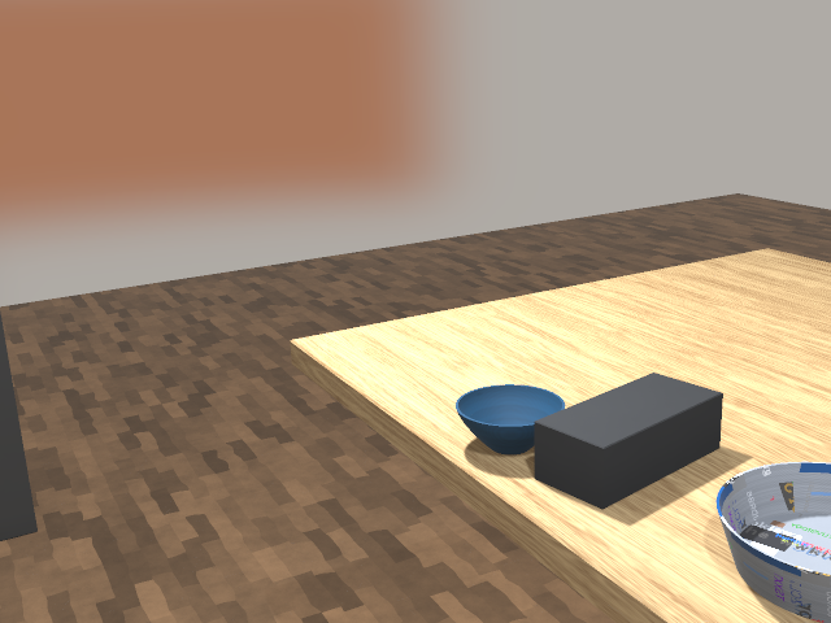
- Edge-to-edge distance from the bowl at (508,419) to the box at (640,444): 10 mm
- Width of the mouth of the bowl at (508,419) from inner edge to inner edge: 80 mm
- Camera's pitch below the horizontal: 17°
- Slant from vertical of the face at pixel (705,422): 0°
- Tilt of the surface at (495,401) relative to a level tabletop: 57°
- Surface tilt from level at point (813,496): 71°
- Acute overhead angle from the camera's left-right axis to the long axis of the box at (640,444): 40°
